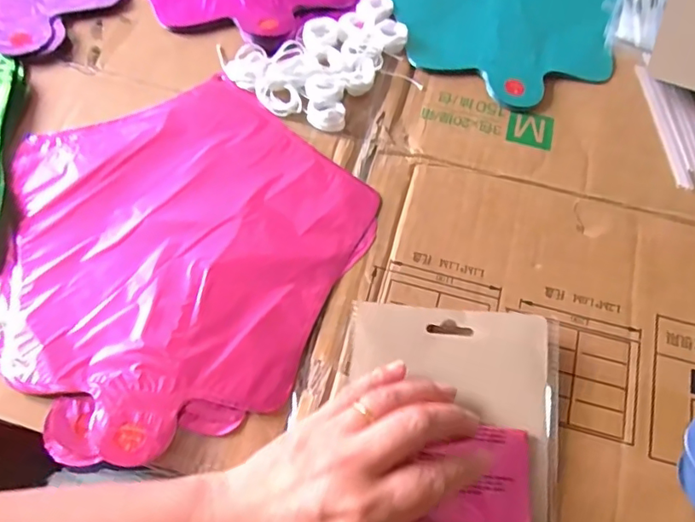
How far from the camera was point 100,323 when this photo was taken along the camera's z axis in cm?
32.4

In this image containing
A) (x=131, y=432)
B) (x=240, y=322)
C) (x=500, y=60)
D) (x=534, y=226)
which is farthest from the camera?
(x=500, y=60)

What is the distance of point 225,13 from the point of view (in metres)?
0.452

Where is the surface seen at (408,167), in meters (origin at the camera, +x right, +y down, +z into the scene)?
(0.044, -0.066, 0.384)

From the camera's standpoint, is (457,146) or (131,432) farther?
(457,146)

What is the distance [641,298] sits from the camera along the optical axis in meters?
0.342

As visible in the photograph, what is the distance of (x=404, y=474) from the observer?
0.798 feet

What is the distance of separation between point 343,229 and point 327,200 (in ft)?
0.081

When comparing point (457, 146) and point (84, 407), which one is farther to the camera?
point (457, 146)

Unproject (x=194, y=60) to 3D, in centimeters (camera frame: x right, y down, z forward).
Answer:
(-11.8, -15.5, 42.8)

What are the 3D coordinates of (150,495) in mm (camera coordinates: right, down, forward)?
(-91, 109, 248)

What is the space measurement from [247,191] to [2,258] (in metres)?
0.157

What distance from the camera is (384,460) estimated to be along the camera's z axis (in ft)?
0.796

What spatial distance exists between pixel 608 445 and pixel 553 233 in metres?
0.138

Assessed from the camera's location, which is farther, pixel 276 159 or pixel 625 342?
pixel 276 159

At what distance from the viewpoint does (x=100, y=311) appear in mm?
329

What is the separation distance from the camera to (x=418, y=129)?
40.1cm

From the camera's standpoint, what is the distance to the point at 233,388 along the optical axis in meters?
0.309

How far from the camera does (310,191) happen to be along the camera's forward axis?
1.210ft

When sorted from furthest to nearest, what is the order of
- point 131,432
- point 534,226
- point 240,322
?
point 534,226 > point 240,322 > point 131,432

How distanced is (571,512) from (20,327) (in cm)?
33.4

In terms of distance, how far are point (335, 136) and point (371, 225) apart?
0.261 feet

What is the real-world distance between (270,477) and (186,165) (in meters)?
0.224
